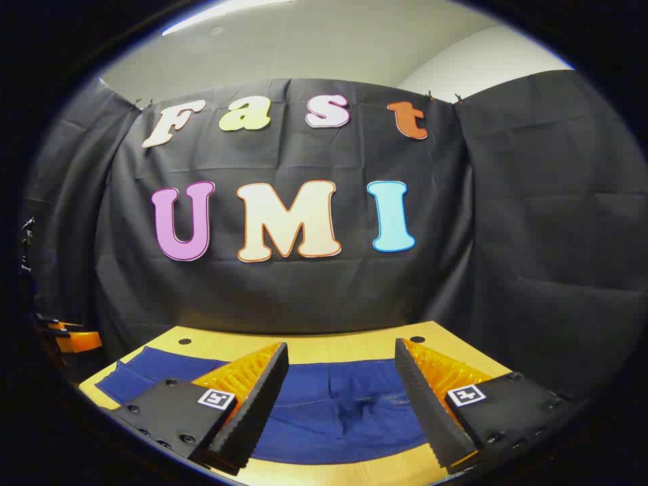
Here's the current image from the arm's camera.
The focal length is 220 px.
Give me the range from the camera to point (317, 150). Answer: 720 mm.
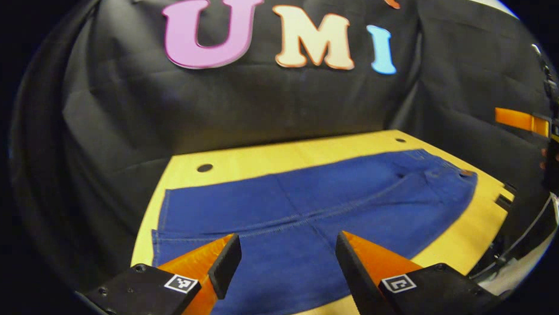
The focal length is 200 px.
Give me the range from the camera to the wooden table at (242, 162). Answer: 625 mm.
